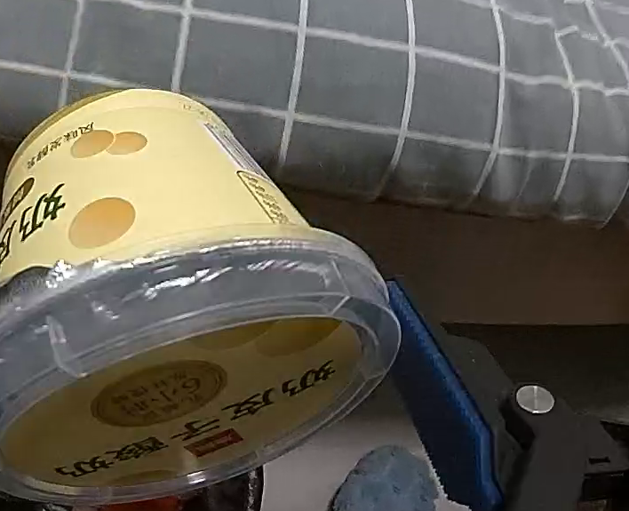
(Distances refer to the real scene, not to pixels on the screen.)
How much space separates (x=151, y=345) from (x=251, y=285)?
16 millimetres

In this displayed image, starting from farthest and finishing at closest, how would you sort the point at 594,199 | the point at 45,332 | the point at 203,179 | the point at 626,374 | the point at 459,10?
the point at 626,374 → the point at 594,199 → the point at 459,10 → the point at 203,179 → the point at 45,332

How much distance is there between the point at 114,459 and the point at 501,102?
0.718 ft

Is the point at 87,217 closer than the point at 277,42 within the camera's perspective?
Yes

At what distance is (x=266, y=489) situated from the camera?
605 millimetres

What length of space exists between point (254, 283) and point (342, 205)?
8.86 inches

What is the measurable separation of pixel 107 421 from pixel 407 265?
0.294 metres

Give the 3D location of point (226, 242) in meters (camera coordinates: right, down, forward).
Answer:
(-0.012, -0.002, 0.077)

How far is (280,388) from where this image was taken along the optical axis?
0.338 feet

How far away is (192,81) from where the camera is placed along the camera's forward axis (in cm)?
21.3

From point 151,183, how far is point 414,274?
30.5 cm

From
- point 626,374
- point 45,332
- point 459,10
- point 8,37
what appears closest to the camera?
point 45,332

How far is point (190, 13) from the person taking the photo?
0.209 meters

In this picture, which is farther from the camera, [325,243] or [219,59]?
[219,59]

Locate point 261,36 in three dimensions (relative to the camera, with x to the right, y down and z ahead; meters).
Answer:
(-0.020, -0.091, 0.215)

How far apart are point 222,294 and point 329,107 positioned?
16.6 cm

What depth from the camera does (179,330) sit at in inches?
2.86

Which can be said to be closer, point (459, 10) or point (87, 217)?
point (87, 217)

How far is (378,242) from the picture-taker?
335mm

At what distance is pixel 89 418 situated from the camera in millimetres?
84

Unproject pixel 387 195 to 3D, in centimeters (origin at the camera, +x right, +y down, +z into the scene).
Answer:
(3.5, -2.7, 26.1)

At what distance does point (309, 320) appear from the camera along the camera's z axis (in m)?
0.087

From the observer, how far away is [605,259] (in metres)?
0.369
